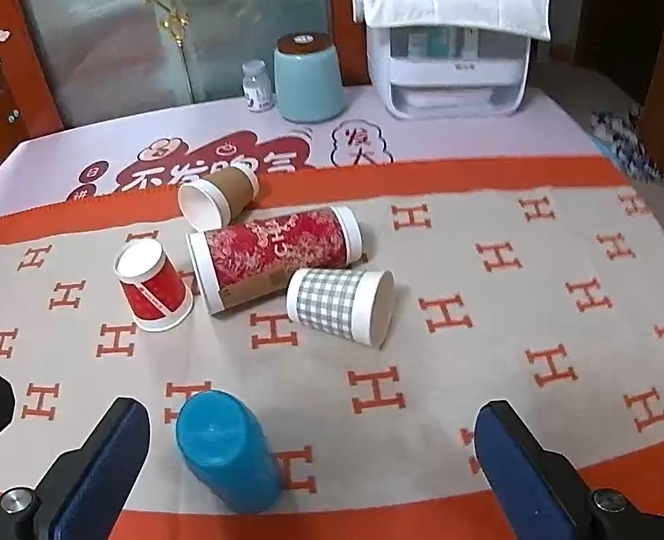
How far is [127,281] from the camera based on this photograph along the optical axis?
422mm

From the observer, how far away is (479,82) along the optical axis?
68.1 cm

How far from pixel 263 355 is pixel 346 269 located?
0.138 m

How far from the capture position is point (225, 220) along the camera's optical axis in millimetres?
538

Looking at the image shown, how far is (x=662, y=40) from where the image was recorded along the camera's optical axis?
1566mm

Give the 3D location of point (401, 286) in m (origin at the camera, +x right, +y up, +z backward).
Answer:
(0.076, -0.018, -0.494)

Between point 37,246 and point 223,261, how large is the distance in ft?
1.218

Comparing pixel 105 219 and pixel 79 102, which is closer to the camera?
pixel 105 219

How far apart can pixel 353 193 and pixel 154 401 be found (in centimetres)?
36.7

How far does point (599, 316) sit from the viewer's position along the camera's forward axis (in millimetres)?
446

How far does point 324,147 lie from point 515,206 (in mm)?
304

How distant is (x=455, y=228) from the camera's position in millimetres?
553

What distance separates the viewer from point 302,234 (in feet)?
1.506

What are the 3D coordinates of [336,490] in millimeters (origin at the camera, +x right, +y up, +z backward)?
(5, -182, -347)

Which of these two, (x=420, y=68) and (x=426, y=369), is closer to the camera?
(x=426, y=369)

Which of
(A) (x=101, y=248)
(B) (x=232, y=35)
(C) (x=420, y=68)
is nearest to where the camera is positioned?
(A) (x=101, y=248)

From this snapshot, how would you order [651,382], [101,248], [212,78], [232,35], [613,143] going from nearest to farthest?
[651,382], [101,248], [232,35], [212,78], [613,143]

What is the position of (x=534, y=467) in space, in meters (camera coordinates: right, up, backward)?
(0.045, -0.043, -0.087)

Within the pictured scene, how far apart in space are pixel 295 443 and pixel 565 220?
44.6cm

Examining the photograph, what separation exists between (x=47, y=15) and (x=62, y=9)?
37 mm

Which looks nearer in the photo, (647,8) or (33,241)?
(33,241)

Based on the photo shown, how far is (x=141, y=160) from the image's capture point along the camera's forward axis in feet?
2.364

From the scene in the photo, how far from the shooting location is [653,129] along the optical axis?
5.912 ft
